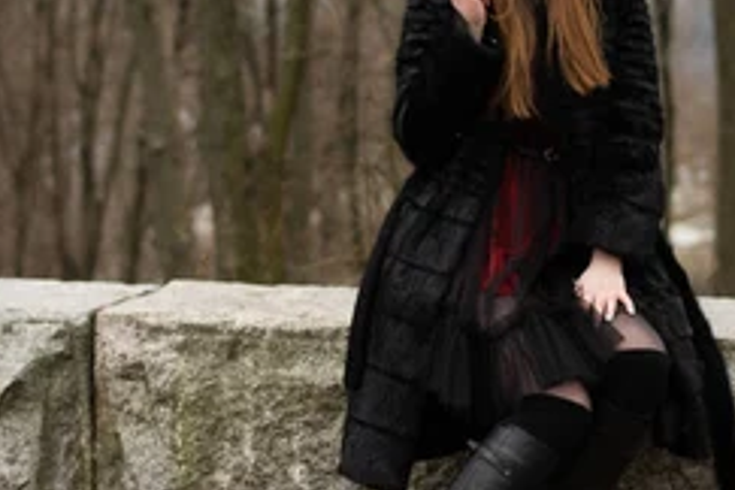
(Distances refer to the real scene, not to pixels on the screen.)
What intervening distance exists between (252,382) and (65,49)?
19824 mm

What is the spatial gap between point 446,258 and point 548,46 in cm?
47

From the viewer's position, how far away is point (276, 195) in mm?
9057

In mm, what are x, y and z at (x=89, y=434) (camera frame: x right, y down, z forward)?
(-642, 436, 3391)

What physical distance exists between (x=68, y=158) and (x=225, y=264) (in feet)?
48.8

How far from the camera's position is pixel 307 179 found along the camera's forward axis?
53.9 ft

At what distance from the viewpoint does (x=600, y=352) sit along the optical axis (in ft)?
8.87

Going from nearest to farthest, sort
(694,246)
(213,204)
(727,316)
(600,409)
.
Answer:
(600,409) → (727,316) → (213,204) → (694,246)

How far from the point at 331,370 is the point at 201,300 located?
0.44 meters

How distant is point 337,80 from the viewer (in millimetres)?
16554

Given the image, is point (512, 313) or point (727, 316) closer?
point (512, 313)

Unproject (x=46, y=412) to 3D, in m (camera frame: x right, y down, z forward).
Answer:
(-0.73, 0.38, 3.35)

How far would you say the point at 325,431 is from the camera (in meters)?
3.18

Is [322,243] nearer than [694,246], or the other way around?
[322,243]

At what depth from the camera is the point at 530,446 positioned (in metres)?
2.68

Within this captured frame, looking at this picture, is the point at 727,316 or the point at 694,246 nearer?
the point at 727,316

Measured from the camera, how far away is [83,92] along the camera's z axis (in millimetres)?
20767

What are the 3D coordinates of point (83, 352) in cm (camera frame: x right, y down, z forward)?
(-65, 25, 336)

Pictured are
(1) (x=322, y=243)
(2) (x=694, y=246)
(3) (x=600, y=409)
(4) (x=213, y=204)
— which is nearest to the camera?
(3) (x=600, y=409)

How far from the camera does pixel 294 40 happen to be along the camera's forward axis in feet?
29.1

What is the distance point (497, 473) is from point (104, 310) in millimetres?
1118

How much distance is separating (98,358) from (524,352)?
1.11 m

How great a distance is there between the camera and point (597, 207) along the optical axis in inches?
110
